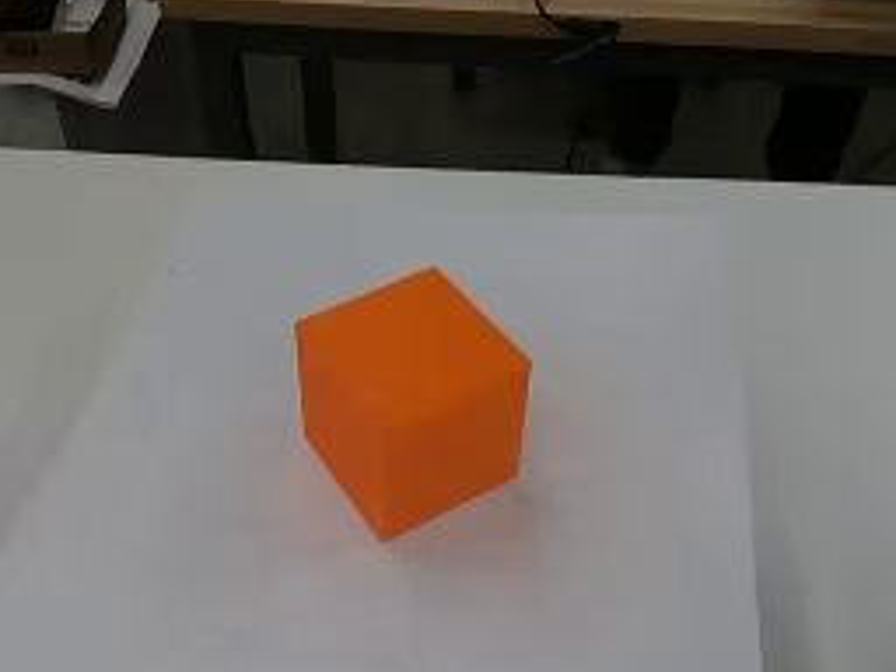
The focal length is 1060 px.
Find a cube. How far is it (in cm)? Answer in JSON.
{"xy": [411, 397], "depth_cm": 28.7}
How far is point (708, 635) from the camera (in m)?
0.28
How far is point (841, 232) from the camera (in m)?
0.67
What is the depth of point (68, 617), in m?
0.30
